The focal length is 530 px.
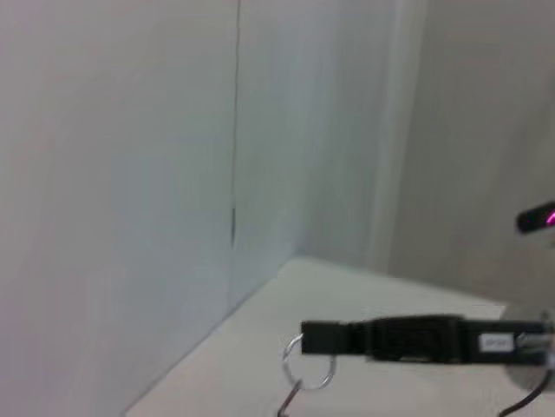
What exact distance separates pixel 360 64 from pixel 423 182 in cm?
69.4

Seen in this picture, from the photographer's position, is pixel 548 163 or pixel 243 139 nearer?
pixel 243 139

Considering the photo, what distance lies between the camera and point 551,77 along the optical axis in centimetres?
137.4

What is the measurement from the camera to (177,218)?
0.507 m

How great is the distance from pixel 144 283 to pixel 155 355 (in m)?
0.090

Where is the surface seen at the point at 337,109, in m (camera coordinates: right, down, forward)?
(0.109, -0.170, 0.881)

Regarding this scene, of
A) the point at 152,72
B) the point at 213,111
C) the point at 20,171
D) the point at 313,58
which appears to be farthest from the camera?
the point at 313,58

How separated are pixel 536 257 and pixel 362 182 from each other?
688 millimetres

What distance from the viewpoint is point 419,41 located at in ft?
4.589

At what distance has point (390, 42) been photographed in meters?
1.109

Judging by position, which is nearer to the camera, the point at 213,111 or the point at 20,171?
the point at 20,171

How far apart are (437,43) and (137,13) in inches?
47.70

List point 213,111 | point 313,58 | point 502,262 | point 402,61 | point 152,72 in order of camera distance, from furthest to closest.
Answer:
point 502,262
point 402,61
point 313,58
point 213,111
point 152,72

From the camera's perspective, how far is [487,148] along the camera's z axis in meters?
1.463

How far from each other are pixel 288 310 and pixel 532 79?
1063 mm

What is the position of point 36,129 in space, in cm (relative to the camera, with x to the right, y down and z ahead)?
(-14.9, -5.2, 33.9)

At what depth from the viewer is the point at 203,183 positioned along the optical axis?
0.537 m

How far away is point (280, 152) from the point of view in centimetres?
70.1

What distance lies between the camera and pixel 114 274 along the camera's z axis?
1.437 ft

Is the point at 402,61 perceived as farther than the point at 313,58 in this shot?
Yes

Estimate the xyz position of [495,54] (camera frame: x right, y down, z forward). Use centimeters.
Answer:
(58.4, -41.0, 139.5)

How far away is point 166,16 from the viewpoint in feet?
1.409

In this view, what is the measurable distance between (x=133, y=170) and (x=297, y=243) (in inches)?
17.74
